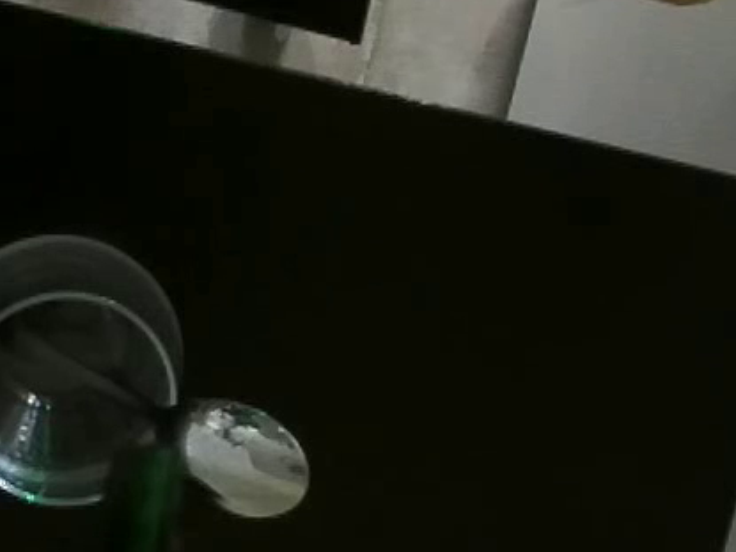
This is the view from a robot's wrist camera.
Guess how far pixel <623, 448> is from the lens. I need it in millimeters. 587 mm
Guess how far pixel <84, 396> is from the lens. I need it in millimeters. 457 mm
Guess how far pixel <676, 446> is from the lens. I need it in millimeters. 594 mm
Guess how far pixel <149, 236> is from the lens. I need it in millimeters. 514 mm
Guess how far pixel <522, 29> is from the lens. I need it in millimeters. 1307 mm
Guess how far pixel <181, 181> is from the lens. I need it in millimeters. 514 mm
